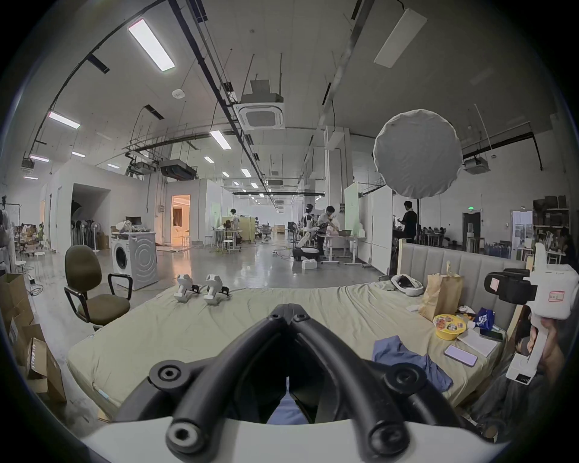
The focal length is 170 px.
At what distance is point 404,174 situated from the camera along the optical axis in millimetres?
1250

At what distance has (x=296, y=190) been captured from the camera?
824.0cm

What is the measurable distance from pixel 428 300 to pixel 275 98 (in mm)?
3753

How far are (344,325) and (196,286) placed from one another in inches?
39.58

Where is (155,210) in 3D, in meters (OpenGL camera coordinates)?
(-5.874, 0.966, -5.970)

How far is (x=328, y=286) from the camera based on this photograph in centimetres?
271.8

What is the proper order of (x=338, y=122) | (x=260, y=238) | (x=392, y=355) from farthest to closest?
(x=260, y=238) > (x=338, y=122) > (x=392, y=355)

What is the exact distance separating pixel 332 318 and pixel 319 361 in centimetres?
90.1

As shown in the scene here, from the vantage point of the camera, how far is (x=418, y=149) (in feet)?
3.413

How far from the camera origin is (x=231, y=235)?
644.8 cm

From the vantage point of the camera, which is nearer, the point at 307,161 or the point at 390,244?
the point at 390,244

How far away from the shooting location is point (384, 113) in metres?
4.561

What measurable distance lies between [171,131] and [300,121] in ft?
18.198

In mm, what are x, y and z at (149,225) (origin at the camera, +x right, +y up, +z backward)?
(-6125, 280, -5872)

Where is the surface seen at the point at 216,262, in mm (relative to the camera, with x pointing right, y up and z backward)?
(-1923, -812, -4225)

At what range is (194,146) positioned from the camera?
6.843m

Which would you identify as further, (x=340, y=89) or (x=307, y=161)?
(x=307, y=161)

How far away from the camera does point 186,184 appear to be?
6.799 meters

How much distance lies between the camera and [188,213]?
22.948ft

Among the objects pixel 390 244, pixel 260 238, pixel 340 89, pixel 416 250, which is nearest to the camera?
pixel 416 250

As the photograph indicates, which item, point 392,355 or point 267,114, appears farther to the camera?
point 267,114

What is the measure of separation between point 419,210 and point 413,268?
80.0cm

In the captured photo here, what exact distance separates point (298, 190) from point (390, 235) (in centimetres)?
593.2
